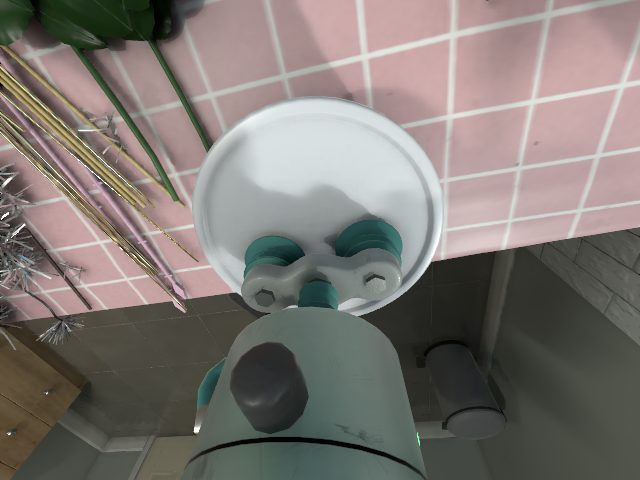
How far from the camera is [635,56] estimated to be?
0.15 meters

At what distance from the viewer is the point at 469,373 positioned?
1.24m

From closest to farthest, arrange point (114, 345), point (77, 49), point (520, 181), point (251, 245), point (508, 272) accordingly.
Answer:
point (251, 245)
point (77, 49)
point (520, 181)
point (508, 272)
point (114, 345)

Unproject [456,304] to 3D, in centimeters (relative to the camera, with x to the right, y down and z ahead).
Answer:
(66.9, 31.6, 126.6)

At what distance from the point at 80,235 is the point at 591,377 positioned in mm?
1159

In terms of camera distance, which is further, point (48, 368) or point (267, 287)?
point (48, 368)

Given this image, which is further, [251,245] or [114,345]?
[114,345]

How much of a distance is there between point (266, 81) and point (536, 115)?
0.573ft

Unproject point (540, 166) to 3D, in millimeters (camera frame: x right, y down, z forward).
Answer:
(157, -52, 183)

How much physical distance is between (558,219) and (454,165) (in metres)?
0.10

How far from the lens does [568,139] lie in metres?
0.17

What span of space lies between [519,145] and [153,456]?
2998 mm

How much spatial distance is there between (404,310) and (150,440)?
243.1cm

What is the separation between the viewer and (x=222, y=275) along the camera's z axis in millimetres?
141

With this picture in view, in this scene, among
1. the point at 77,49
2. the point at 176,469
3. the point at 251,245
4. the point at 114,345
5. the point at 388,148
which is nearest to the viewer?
the point at 388,148

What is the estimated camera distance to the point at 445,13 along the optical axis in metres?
0.14

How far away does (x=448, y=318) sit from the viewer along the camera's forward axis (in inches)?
51.92

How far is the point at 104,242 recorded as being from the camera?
0.23 m

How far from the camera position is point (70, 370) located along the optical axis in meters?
1.70

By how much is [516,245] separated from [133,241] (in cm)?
33.3

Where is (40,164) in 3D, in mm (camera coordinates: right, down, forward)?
(-208, -56, 192)

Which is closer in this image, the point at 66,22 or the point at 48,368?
the point at 66,22

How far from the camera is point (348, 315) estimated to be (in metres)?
0.07
